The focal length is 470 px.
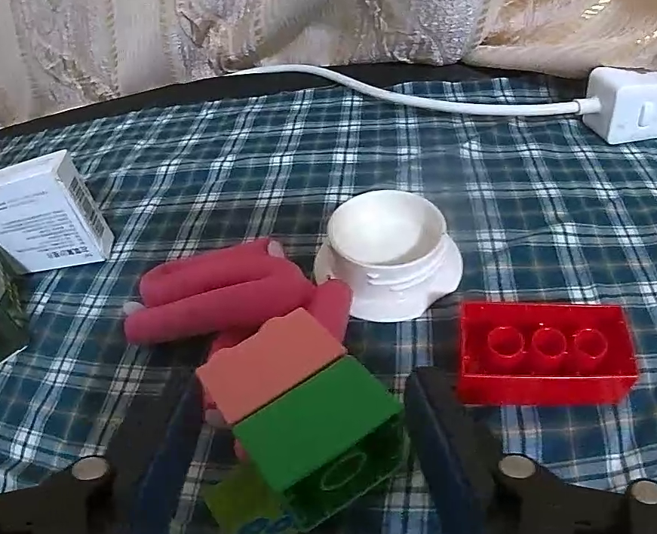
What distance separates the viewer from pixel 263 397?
0.097 metres

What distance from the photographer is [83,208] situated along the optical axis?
20.7cm

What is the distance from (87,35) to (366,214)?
340mm

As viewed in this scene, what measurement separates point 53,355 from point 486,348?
18.5 centimetres

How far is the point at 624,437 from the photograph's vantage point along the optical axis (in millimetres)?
132

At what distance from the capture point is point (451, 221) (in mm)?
221

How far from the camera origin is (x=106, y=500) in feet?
0.224

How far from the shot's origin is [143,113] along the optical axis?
36.3 centimetres

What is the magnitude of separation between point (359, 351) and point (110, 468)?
115mm

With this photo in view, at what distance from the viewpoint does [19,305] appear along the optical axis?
19.5 cm

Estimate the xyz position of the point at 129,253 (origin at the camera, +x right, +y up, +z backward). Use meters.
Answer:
(-0.106, 0.007, -0.233)

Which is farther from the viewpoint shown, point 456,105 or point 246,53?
point 246,53

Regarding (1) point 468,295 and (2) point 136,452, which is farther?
(1) point 468,295

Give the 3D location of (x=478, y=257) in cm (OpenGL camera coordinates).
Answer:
(6.7, 0.4, -20.2)

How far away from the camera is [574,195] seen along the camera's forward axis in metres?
0.225

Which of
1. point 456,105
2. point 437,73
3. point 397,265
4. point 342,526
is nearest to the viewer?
point 342,526

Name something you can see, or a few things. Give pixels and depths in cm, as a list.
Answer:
- pink rollers (222,299): 16.1 cm
- green block (320,424): 9.1 cm
- plaid cloth (606,269): 18.6 cm

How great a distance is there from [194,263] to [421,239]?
0.093 metres
